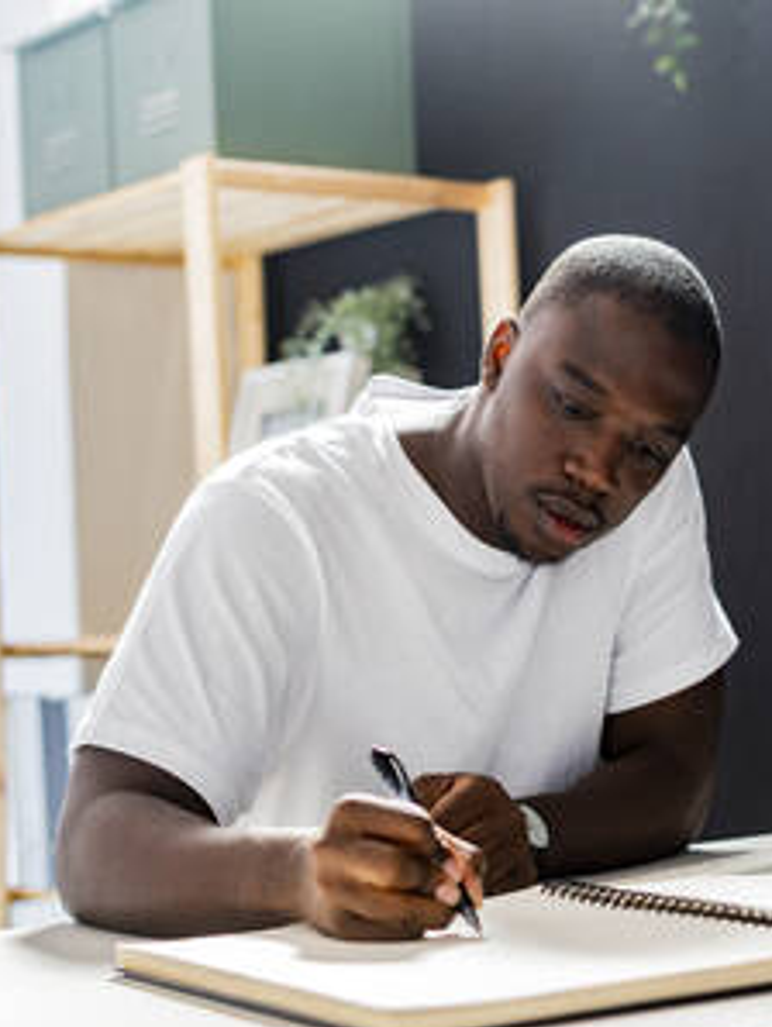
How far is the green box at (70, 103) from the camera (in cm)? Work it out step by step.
Endpoints: (62, 26), (67, 204)
Actual size ≈ 31.8 cm
Size in pixels = √((67 − 62)² + (204 − 26)²) = 178 px
Focal length ≈ 2060 px
Distance from the camera = focal length × actual size ÷ size in pixels = 2060 × 31.8 ÷ 178 = 368.0 cm
